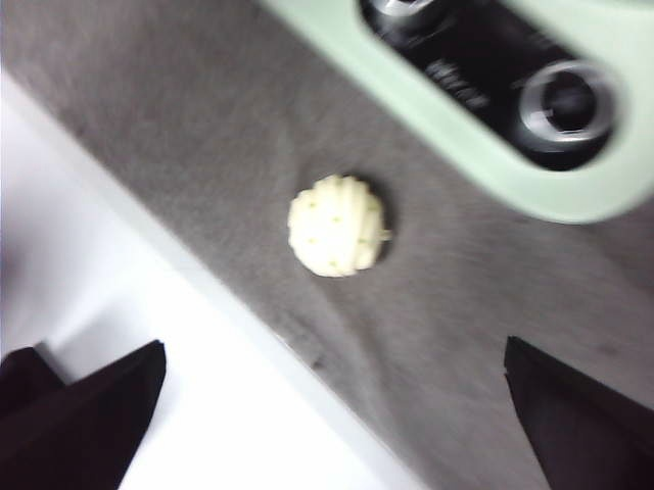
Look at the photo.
How far are the bench at x=185, y=134 and the ridged bun at x=337, y=226 from each other in centimeters?
=> 12.4
How much farther than the ridged bun at x=337, y=226 is the bench at x=185, y=134 from the camera in centimeters?
=> 4.9
Length of the straight line joining pixel x=530, y=184 and pixel x=185, y=101 in centimeters?
=> 21.4
How far does the camera sit from pixel x=64, y=17 in centimeters?
=> 31.4
Check: pixel x=32, y=314 nearer than 60 cm to camera? Reply YES or NO.
=> YES.
I want to know how far pixel x=185, y=101 is from the camera. Measure in centimeters.
=> 29.5
is pixel x=440, y=233 behind pixel x=530, y=184 depth-wise
Reply YES or NO.
=> YES.
depth from camera for pixel x=551, y=454
Measure in centimeters.
=> 10.1
